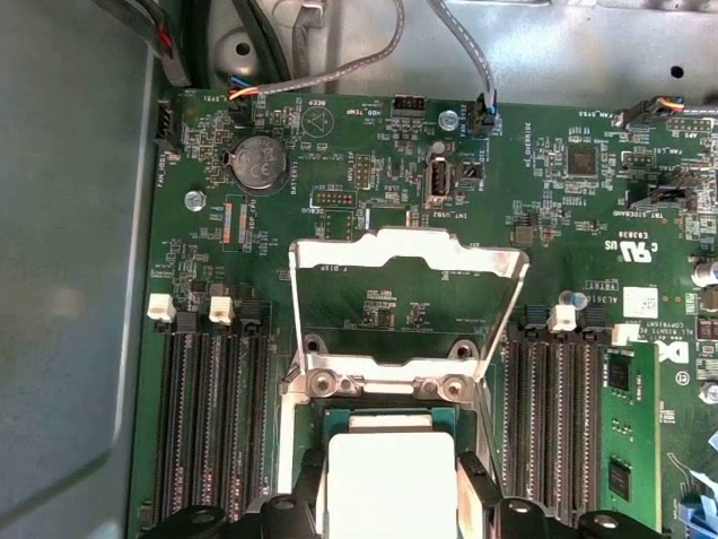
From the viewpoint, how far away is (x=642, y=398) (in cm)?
13.6

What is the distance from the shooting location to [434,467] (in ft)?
0.45

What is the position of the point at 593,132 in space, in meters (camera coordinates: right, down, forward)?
(0.091, -0.053, 0.172)

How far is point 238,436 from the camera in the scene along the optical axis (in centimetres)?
15.8

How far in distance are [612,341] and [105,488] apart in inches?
6.96

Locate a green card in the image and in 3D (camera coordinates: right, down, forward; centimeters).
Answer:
(630, 428), at (8.7, 5.1, 14.1)

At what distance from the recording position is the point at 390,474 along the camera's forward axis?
138 mm

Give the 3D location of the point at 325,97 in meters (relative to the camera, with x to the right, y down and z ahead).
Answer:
(-0.013, -0.066, 0.173)

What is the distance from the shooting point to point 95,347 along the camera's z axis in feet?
0.46

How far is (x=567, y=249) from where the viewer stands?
0.551ft

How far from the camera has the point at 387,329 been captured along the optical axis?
16.4cm

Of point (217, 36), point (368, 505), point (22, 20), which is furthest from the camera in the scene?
point (217, 36)

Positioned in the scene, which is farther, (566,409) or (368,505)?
(566,409)

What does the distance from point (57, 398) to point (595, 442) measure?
172mm

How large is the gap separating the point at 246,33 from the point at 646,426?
20.6cm

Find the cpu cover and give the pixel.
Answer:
(410, 253)

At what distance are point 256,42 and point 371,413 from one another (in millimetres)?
154

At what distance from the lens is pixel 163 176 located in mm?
169

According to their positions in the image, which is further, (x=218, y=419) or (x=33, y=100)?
(x=218, y=419)
